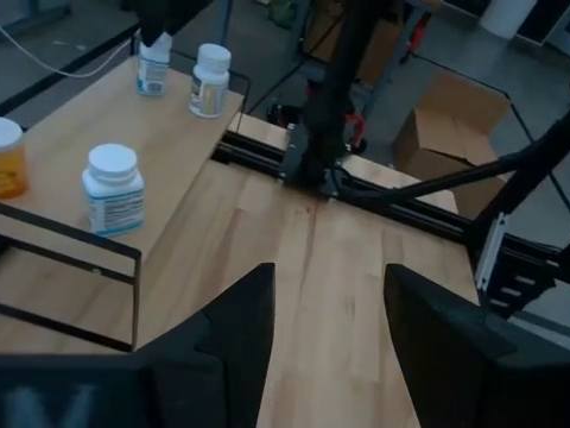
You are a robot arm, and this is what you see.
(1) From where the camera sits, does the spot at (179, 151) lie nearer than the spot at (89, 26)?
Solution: yes
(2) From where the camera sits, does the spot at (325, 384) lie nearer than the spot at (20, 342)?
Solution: no
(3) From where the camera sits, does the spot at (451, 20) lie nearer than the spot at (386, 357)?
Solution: no
